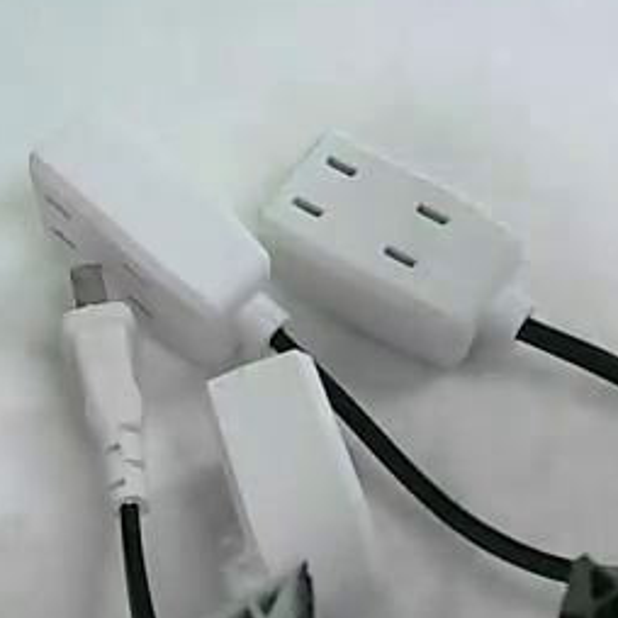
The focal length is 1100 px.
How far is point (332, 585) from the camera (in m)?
0.156
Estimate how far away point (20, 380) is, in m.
0.202
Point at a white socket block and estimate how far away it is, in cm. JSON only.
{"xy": [378, 244], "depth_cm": 19.2}
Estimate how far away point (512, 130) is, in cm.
22.2
